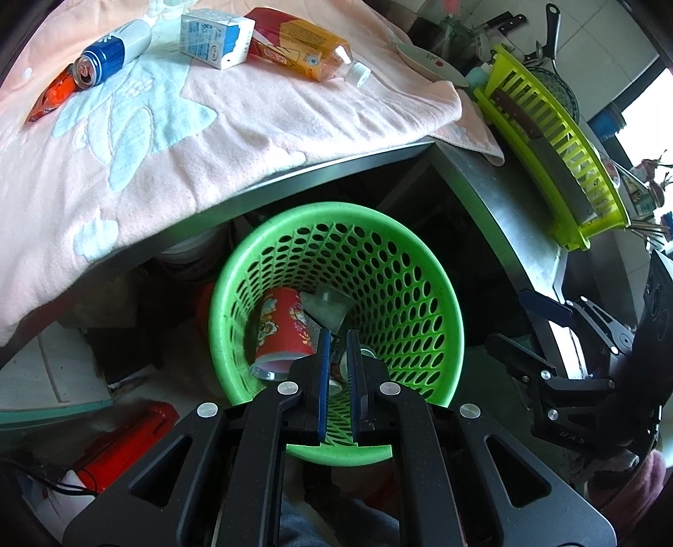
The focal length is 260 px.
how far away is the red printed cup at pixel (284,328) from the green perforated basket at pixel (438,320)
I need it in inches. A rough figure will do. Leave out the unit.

8

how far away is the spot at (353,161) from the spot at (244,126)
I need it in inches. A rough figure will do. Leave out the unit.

4

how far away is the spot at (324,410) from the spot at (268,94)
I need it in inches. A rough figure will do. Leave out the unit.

11

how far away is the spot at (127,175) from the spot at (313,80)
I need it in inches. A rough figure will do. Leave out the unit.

9

